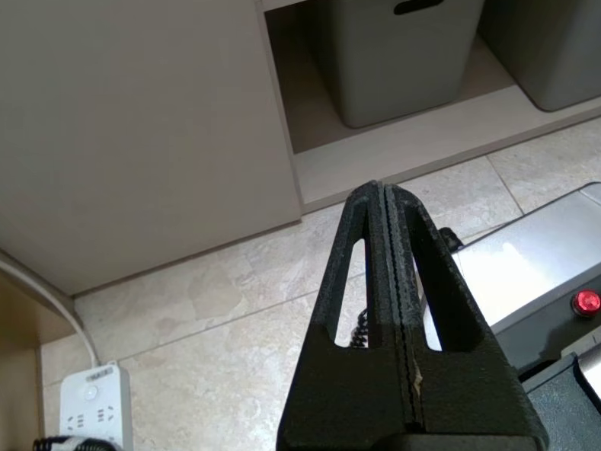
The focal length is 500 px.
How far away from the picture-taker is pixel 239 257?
84.2cm

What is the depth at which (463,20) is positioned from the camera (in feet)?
2.378

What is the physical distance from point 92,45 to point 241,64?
0.478ft

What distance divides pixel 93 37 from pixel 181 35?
7.9cm

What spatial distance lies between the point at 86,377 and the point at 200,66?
20.12 inches

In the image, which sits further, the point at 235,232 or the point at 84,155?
the point at 235,232

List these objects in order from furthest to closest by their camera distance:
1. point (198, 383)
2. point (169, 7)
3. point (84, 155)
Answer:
1. point (198, 383)
2. point (84, 155)
3. point (169, 7)

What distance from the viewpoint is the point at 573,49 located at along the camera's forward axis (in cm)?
73.7

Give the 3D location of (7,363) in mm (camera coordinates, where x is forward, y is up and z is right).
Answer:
(752, -202, -425)

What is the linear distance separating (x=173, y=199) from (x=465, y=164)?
1.709ft

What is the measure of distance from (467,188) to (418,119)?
0.516 ft

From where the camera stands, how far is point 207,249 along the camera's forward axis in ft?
2.812

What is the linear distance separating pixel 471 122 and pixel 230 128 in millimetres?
496

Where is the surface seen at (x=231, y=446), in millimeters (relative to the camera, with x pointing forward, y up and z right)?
(725, -320, -99)

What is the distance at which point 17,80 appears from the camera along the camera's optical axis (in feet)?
1.592

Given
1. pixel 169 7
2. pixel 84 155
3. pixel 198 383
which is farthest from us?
pixel 198 383

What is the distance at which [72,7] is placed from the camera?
0.438 m

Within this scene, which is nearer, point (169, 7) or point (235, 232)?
point (169, 7)

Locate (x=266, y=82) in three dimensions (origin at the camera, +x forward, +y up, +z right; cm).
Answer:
(57.4, 16.5, -3.9)

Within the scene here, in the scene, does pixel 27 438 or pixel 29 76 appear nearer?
pixel 29 76

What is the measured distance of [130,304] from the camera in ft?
2.693

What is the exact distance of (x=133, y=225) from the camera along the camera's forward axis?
0.741 meters

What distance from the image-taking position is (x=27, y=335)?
0.803 meters
